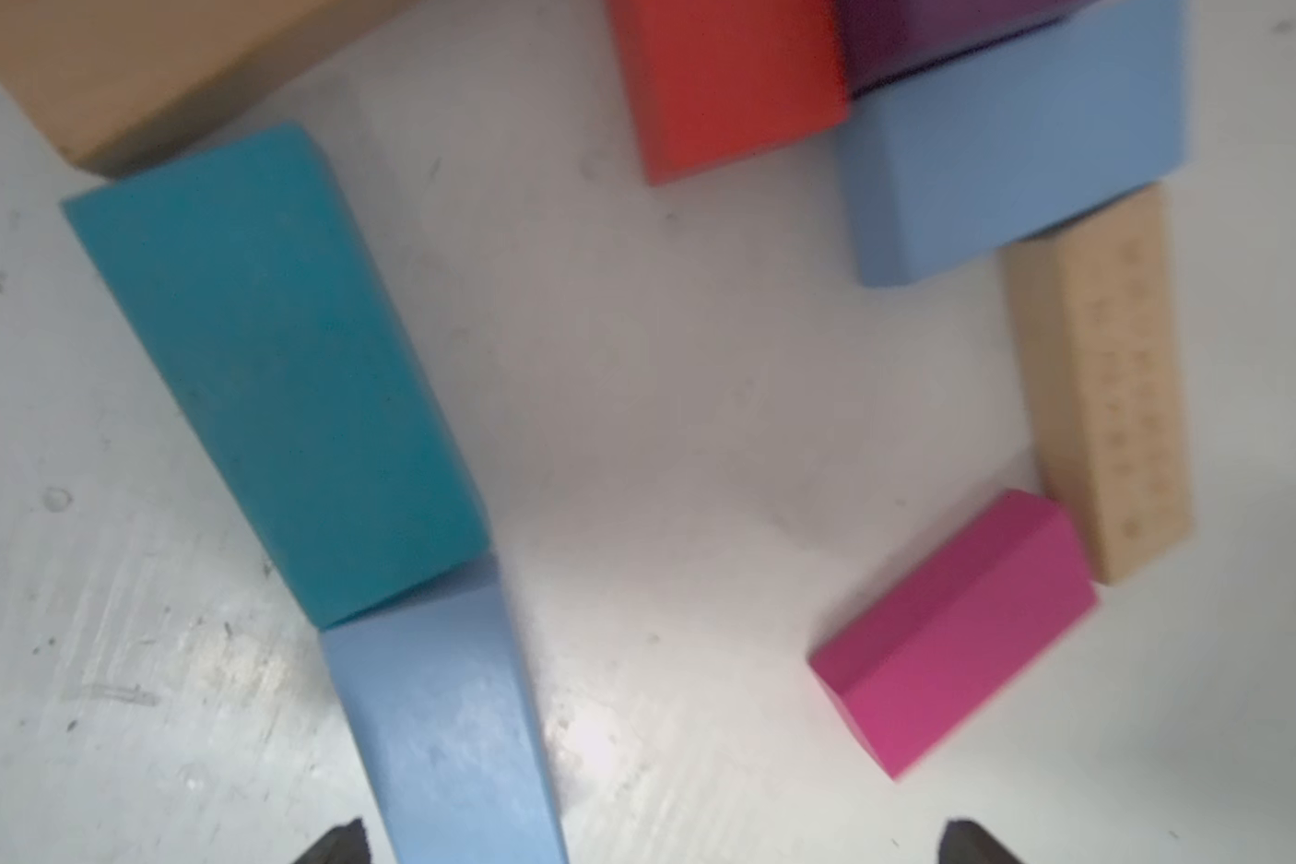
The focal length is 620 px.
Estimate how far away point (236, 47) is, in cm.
7.5
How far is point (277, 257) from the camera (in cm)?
8.1
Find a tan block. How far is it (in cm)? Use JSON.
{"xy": [1088, 279], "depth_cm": 11.6}
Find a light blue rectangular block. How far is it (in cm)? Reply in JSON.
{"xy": [424, 664], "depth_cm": 10.1}
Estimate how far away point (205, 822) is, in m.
0.113
